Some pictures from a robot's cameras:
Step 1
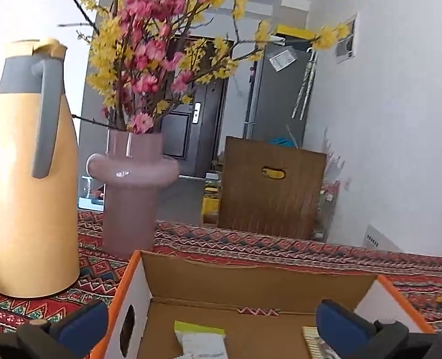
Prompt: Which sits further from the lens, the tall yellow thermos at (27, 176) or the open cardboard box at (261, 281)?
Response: The open cardboard box

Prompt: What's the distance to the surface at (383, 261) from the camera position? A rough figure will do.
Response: Approx. 64 centimeters

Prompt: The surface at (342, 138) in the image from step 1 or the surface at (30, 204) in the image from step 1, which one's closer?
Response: The surface at (30, 204) in the image from step 1

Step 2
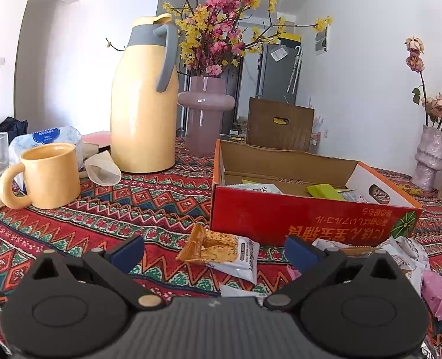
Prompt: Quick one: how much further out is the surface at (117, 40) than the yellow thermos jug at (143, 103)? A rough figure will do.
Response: Approx. 181 centimeters

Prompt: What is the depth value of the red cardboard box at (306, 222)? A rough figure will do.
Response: Approx. 23 centimeters

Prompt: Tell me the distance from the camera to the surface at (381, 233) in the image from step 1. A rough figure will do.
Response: Approx. 144 centimeters

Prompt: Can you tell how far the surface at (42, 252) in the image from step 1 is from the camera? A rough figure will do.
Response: Approx. 33 centimeters

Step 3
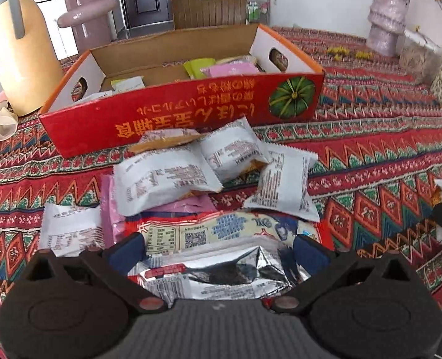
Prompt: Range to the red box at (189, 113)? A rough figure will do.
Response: Approx. 23 centimeters

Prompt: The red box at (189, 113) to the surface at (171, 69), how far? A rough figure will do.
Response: Approx. 20 centimeters

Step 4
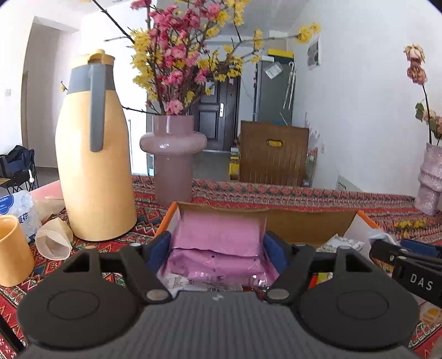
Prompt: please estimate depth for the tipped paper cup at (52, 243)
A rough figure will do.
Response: Approx. 25 centimeters

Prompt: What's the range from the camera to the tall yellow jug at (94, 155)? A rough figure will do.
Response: Approx. 26 centimeters

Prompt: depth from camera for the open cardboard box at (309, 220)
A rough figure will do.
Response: Approx. 32 centimeters

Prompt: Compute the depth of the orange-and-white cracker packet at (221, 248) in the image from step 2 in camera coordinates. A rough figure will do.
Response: Approx. 21 centimeters

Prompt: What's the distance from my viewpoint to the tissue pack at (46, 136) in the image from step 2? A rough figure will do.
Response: Approx. 29 centimeters

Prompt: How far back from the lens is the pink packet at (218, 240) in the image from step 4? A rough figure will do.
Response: Approx. 13 centimeters

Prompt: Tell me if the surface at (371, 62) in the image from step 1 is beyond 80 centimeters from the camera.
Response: Yes

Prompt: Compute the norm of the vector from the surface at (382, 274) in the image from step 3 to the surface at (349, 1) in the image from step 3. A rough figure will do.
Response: Approx. 123 centimeters

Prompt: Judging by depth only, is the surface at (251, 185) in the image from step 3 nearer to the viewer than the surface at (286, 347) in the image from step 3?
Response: No

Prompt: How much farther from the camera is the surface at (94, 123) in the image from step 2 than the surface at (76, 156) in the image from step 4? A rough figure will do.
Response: 234 centimeters

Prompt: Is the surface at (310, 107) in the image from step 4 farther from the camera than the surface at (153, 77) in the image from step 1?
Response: Yes

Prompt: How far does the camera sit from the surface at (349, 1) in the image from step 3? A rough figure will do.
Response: Approx. 72 centimeters

